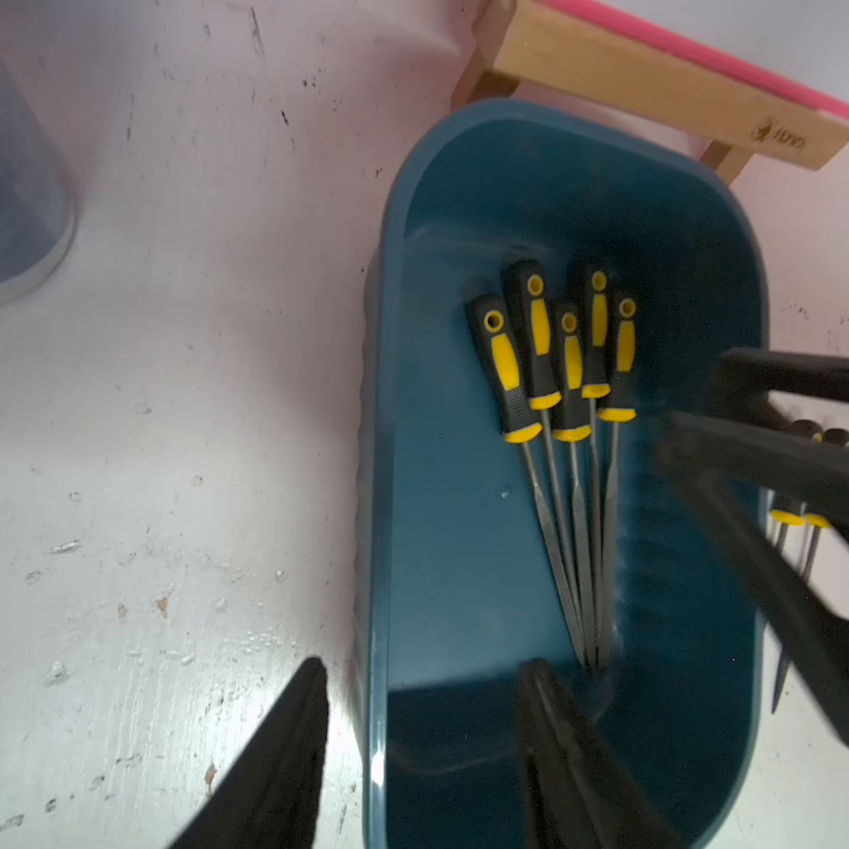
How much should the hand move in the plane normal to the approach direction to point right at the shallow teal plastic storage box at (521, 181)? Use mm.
right by 38 mm / up by 82 mm
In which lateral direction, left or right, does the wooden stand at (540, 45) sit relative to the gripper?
right
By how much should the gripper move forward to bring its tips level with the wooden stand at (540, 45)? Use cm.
13.4 cm
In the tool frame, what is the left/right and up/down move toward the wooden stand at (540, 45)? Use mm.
right by 40 mm / up by 121 mm
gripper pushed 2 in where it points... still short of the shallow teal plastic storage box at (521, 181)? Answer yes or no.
yes
